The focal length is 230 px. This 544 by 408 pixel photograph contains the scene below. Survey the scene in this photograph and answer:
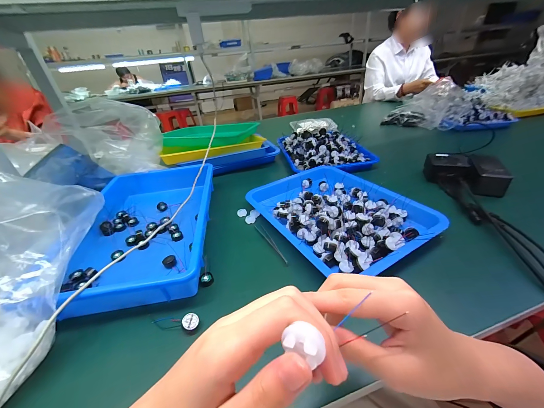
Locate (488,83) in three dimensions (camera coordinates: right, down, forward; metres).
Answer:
(1.247, -0.692, 1.327)

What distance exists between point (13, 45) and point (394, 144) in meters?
1.298

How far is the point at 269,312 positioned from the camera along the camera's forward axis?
0.116 metres

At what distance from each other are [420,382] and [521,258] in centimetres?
34.1

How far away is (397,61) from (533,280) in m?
1.552

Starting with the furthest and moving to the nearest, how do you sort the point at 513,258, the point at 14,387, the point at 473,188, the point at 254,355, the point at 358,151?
the point at 358,151
the point at 473,188
the point at 513,258
the point at 14,387
the point at 254,355

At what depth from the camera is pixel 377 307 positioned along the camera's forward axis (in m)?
0.150

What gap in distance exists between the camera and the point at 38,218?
0.398m

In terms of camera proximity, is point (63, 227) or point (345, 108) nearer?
point (63, 227)

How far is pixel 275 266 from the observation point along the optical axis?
38.0 cm

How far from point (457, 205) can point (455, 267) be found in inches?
5.26

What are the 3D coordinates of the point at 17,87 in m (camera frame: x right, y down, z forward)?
(-1.240, -0.565, 1.120)

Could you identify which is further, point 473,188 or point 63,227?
point 473,188

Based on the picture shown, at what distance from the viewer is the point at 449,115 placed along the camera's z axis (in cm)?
86.3

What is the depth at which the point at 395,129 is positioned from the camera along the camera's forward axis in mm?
1023

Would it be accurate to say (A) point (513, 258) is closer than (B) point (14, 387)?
No

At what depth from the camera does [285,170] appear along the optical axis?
73.5 centimetres

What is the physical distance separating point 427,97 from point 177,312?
1.236 metres

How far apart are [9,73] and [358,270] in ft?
5.549

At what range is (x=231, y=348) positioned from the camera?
11.0 cm

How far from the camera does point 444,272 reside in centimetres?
43.6

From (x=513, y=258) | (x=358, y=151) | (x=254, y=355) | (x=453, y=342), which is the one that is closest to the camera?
(x=254, y=355)

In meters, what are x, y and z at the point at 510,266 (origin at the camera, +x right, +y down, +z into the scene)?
(0.368, 0.096, 0.356)
